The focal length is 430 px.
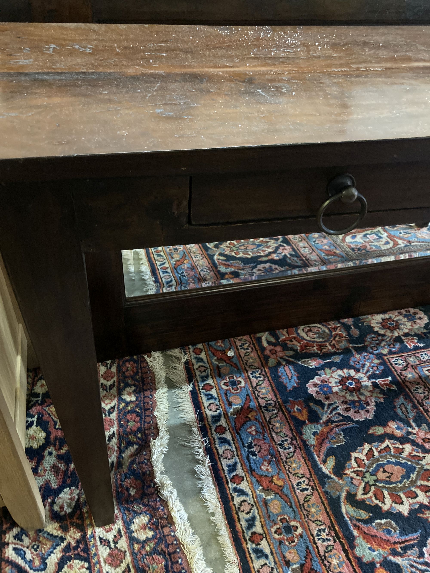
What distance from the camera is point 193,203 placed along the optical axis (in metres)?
0.56

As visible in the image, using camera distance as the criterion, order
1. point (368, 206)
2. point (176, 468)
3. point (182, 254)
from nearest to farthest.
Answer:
point (368, 206) → point (176, 468) → point (182, 254)

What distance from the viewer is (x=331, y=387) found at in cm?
121

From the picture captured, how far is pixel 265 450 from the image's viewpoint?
3.45ft

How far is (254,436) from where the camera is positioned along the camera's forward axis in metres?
1.08

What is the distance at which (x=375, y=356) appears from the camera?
4.33 feet

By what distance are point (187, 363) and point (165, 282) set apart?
9.8 inches

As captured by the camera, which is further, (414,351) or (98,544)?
(414,351)

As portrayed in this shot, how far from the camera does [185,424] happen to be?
3.61ft

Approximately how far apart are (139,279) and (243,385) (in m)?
0.42

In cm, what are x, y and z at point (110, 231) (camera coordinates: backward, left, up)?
(-55, 14, 7)

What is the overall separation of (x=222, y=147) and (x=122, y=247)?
0.19 m

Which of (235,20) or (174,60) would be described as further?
(235,20)

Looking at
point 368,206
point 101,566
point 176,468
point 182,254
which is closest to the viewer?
point 368,206

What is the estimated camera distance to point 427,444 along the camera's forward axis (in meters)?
1.08

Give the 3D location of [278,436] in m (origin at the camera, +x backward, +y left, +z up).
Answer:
(-1.08, -0.16, -0.38)

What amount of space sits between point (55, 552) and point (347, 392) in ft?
2.66

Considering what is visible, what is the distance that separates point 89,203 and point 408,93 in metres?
0.51

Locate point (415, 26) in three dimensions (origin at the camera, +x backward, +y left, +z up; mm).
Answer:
(-971, -456, 593)

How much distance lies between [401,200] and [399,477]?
0.71 metres

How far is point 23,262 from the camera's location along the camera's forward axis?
52 cm

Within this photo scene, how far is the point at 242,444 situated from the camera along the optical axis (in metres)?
1.06
